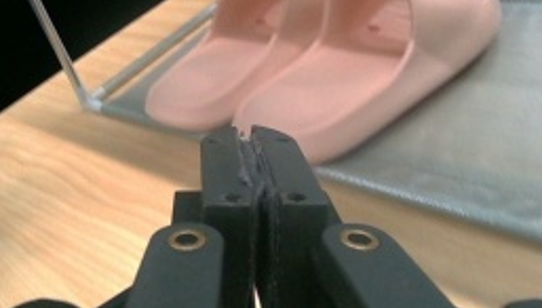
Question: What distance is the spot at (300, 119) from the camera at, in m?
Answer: It's roughly 0.297 m from the lens.

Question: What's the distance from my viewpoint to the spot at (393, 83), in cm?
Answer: The spot at (393, 83) sits about 30.8 cm away.

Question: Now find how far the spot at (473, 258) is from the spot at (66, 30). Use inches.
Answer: Around 46.3 in.

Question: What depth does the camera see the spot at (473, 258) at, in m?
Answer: Somewhere near 0.244 m.

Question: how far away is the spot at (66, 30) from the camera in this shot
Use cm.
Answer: Estimated at 115.1 cm.

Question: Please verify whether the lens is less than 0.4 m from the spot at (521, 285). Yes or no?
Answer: yes

